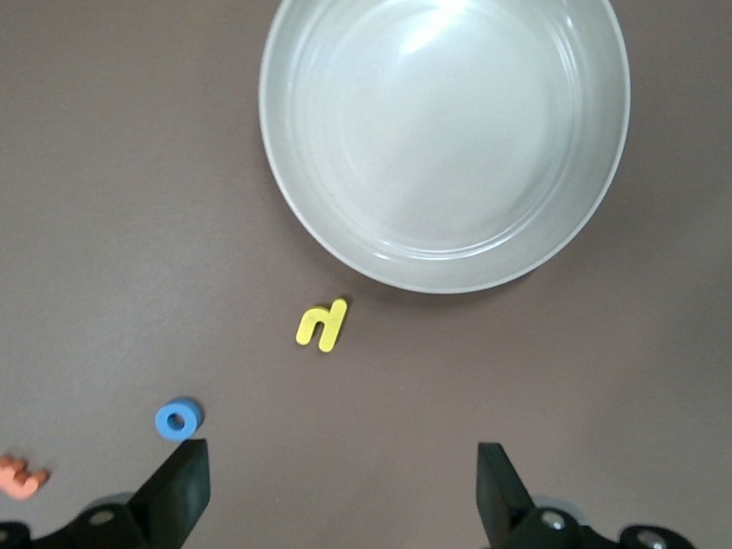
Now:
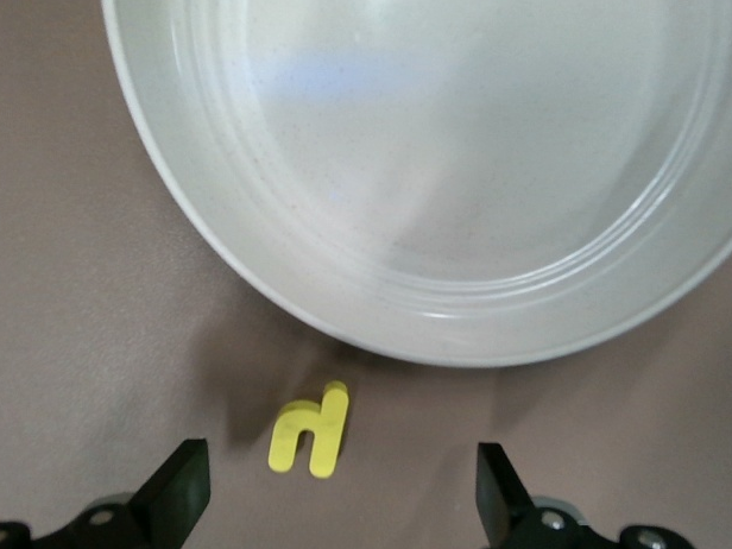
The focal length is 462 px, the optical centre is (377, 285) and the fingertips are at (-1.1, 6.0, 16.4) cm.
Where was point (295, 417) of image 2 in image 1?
[314, 312]
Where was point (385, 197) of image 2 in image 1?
[382, 196]
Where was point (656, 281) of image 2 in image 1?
[546, 244]
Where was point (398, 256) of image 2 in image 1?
[385, 230]
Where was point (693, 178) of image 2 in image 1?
[563, 193]
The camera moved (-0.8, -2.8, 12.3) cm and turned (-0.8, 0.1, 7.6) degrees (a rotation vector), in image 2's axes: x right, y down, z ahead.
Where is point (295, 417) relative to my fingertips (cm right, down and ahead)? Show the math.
Match in image 1: (314, 312)
Lens distortion: small
With the camera's turn undone = (314, 312) rotated by (0.8, -0.1, -7.6) degrees = (317, 314)
Parallax in y = 314 - 417 = -103 px
Pixels from centre = 314 - 285 = 29 px
Depth = (focal length × move down - pixels from centre × move ahead) / parallax = (462 × (-2.8) - 29 × 12.3) / (-103) = (-1293.6 - 356.7) / (-103) = -1650.3 / (-103) = 16.0 cm
Right of the camera = (x - centre x) × depth / focal length = (295 - 377) × 16.0 / 462 = -2.8 cm
Down from the camera = (y - centre y) × depth / focal length = (417 - 285) × 16.0 / 462 = 4.6 cm
Offset = (right, down, depth) - fingertips = (-2.8, 4.6, 16.0) - (-1.1, 6.0, 16.4) = (-1.7, -1.4, -0.4) cm
Would closing now pinch that exact spot? maybe
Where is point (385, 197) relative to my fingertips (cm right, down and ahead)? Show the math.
Match in image 1: (382, 196)
Lens distortion: small, but there's too little parallax to triangulate reliably
Depth ≈ 14.8 cm
Right of the camera = (x - centre x) × depth / focal length = (385 - 377) × 14.8 / 462 = 0.3 cm
Down from the camera = (y - centre y) × depth / focal length = (197 - 285) × 14.8 / 462 = -2.8 cm
Offset = (right, down, depth) - fingertips = (0.3, -2.8, 14.8) - (-1.1, 6.0, 16.4) = (1.4, -8.8, -1.6) cm
Would closing now pinch that exact spot? no
